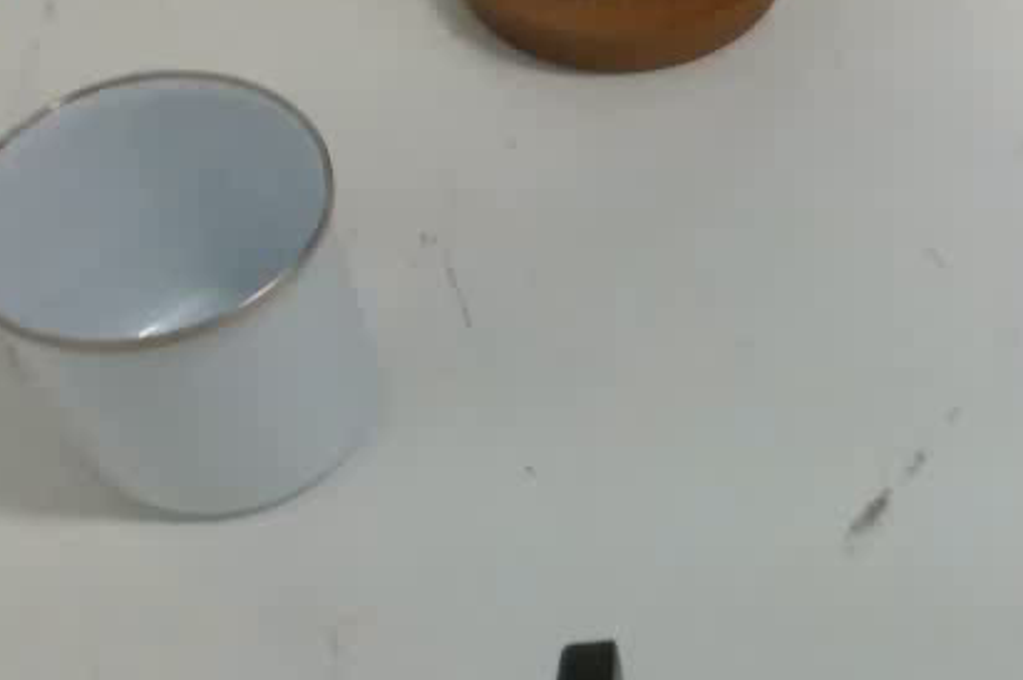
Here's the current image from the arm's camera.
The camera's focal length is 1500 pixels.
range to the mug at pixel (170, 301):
52.0 cm.
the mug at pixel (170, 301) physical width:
10.1 cm.
